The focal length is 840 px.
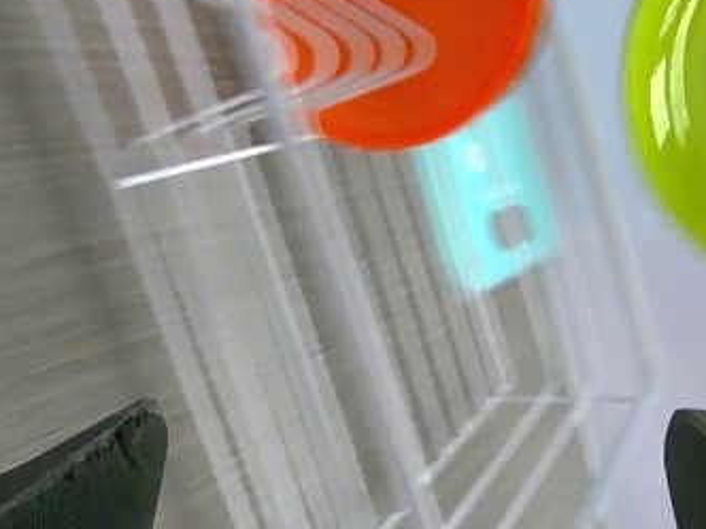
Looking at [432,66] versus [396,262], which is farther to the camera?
[396,262]

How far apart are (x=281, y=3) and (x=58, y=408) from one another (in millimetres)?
217

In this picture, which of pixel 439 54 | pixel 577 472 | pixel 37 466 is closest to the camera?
pixel 37 466

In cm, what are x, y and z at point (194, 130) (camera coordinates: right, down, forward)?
(-6.9, -5.9, 38.5)

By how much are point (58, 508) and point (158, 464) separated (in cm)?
4.1

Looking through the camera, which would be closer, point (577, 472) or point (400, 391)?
point (400, 391)

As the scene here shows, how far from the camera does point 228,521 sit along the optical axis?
34.7cm

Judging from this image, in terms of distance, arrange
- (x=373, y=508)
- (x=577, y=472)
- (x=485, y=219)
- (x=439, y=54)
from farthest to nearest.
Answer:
1. (x=577, y=472)
2. (x=485, y=219)
3. (x=373, y=508)
4. (x=439, y=54)

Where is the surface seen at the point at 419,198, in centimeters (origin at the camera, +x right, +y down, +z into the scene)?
(4.5, -4.2, 54.6)

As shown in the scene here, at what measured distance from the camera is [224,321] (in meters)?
0.37

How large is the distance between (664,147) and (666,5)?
0.146 feet

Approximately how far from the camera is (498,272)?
62.7cm

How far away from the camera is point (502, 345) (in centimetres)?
60.8

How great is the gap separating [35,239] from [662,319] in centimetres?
60.9

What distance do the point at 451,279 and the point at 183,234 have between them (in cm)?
24.1

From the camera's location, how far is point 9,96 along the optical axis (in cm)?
30.9

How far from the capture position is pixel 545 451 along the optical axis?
630 millimetres

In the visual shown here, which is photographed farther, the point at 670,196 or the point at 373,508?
the point at 373,508

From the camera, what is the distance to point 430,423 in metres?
0.50

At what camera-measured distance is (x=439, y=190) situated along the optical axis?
0.57m

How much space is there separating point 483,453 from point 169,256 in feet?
0.93

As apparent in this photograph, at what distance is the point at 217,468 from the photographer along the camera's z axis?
349 mm

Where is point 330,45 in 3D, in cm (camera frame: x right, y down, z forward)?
(-1.0, -10.3, 40.6)
